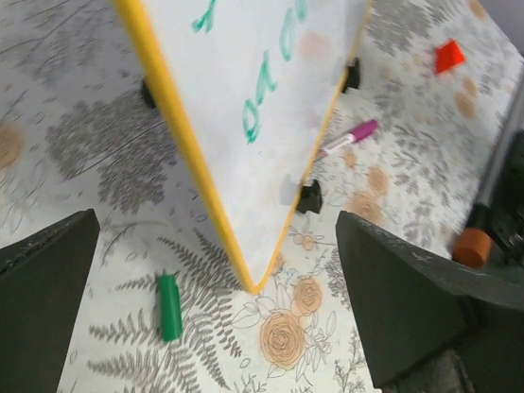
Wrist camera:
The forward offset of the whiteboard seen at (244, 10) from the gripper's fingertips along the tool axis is 3.1 in.
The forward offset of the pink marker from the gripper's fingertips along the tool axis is 8.1 in.
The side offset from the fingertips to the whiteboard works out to 0.5 in right.
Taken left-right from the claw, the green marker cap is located 1.3 in left.
